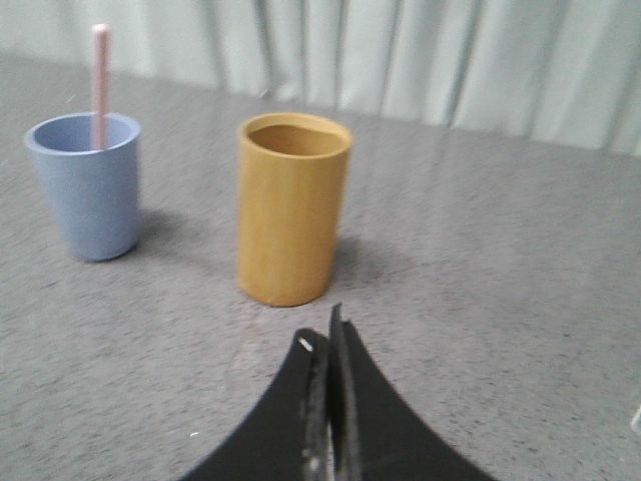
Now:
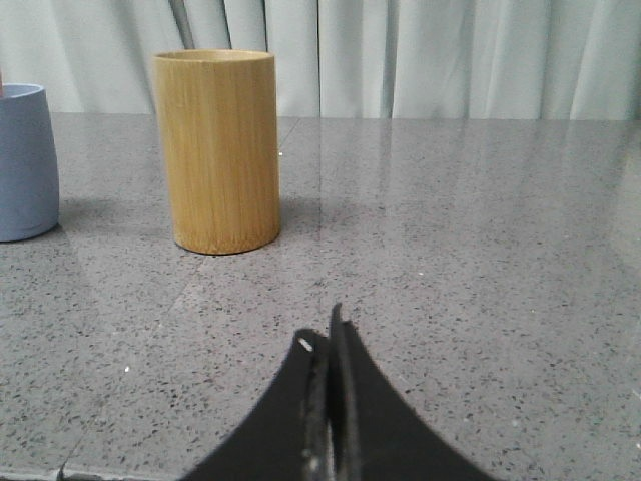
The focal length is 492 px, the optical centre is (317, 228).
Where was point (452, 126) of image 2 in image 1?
[512, 150]
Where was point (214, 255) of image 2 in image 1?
[270, 306]
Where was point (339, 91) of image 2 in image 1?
[404, 93]
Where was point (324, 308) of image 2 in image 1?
hidden
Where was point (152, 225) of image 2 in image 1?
[216, 257]
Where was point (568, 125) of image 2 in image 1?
[629, 165]
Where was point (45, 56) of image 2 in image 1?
[122, 21]
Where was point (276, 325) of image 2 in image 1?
hidden
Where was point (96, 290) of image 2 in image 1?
[168, 335]
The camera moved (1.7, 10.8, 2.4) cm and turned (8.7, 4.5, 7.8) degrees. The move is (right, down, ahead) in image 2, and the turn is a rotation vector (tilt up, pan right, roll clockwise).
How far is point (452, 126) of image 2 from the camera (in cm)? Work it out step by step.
Same point in image 1: (512, 150)
Lens distortion: small
Corrected for the turn = (512, 150) rotated by (-8.7, -4.5, -7.8) degrees = (459, 204)
Parallax in y = 204 - 126 = 78 px
Pixels from centre = 204 - 228 = -24 px
Depth = (focal length * move down - pixels from centre * move ahead) / parallax = (492 * 10.8 - (-24) * 2.4) / 78 = (5313.6 - (-57.6)) / 78 = 5371.2 / 78 = 68.9 cm
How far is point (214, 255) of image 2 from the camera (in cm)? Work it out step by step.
Same point in image 1: (270, 306)
Lens distortion: small
Corrected for the turn = (270, 306) rotated by (-8.7, -4.5, -7.8) degrees = (245, 395)
Parallax in y = 395 - 255 = 140 px
Pixels from centre = 395 - 228 = 167 px
Depth = (focal length * move down - pixels from centre * move ahead) / parallax = (492 * 10.8 - 167 * 2.4) / 140 = (5313.6 - 400.8) / 140 = 4912.8 / 140 = 35.1 cm
